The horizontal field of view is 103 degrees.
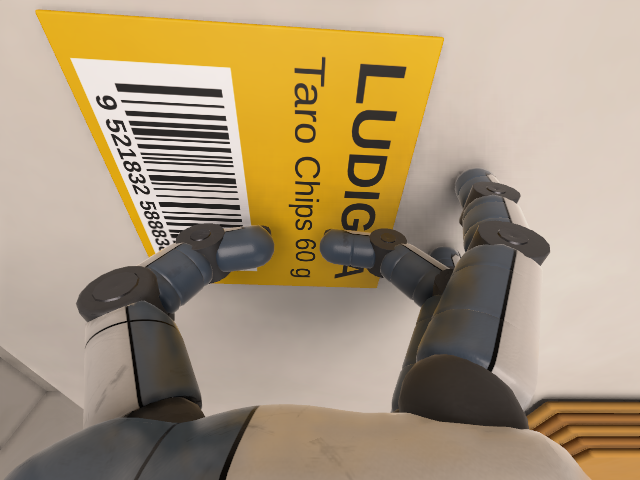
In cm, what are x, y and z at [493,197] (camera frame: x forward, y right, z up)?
(9.0, 6.1, 1.5)

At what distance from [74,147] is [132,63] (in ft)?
0.17

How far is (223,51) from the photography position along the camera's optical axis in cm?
9.2

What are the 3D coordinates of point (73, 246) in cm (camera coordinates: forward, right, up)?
(14.7, -14.2, -0.4)

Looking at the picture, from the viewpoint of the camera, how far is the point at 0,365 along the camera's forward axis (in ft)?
5.26

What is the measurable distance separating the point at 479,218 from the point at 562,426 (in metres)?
0.35

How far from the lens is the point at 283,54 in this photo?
9.3cm

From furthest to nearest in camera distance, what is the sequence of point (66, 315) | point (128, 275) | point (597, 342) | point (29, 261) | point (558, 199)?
point (597, 342) → point (66, 315) → point (29, 261) → point (558, 199) → point (128, 275)

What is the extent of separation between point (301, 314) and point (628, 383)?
34.6cm

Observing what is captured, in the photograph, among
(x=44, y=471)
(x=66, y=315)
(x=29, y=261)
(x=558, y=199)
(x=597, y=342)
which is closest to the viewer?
(x=44, y=471)

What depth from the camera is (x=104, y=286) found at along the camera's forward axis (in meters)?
0.08

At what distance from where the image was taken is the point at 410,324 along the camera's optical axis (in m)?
0.20

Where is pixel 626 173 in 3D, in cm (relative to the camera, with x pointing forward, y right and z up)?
(12.3, 14.8, 3.2)

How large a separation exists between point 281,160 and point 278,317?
11.9 cm

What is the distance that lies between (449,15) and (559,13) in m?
0.04

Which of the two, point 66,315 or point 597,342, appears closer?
point 66,315

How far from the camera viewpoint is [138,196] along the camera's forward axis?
0.414 ft

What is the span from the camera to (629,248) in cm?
15.2

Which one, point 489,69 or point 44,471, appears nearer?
point 44,471

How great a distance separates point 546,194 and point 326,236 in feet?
0.38

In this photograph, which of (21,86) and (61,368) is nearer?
(21,86)

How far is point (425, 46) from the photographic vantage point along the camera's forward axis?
9.1cm

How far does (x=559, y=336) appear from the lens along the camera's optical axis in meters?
0.21
